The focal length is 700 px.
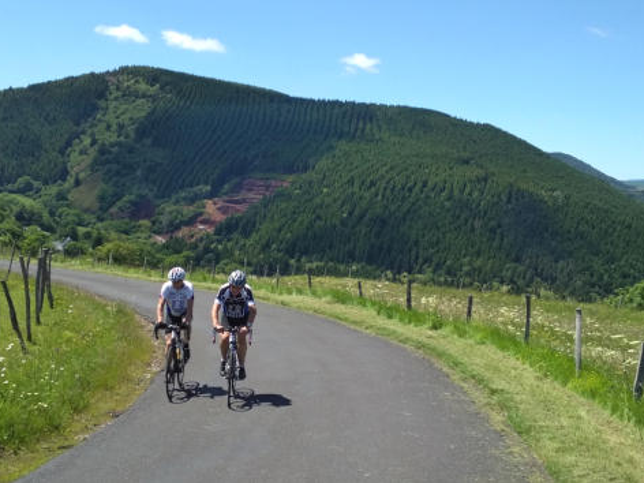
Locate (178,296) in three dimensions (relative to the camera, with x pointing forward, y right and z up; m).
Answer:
(11.40, -2.39, -0.92)

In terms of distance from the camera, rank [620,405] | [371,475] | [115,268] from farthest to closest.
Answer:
[115,268] → [620,405] → [371,475]

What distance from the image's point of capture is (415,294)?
39.9 m

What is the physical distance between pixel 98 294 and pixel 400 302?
13.1 metres

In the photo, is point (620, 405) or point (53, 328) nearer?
point (620, 405)

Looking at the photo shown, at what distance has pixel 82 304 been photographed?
22695 mm

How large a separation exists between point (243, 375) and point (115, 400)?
6.79ft

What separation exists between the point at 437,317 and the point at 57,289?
15.0 metres

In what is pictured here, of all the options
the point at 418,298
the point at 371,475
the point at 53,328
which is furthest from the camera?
the point at 418,298

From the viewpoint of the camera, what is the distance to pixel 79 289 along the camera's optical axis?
94.2 ft

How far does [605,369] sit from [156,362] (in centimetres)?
918

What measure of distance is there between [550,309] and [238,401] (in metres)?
29.0

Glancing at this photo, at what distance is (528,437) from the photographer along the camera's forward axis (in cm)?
920

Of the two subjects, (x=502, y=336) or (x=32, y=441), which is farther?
(x=502, y=336)

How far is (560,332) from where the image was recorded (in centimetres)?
2437

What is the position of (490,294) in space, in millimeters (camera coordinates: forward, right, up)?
(46831, 11109, -3487)

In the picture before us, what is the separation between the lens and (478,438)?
9.08 metres

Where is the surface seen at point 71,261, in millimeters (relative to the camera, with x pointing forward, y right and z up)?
(59920, -22005, -1750)

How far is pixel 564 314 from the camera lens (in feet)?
110

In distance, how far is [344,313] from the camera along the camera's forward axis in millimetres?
23888

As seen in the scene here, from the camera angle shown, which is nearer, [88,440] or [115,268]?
[88,440]

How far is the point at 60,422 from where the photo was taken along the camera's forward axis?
9.11m

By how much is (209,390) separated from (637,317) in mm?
30495
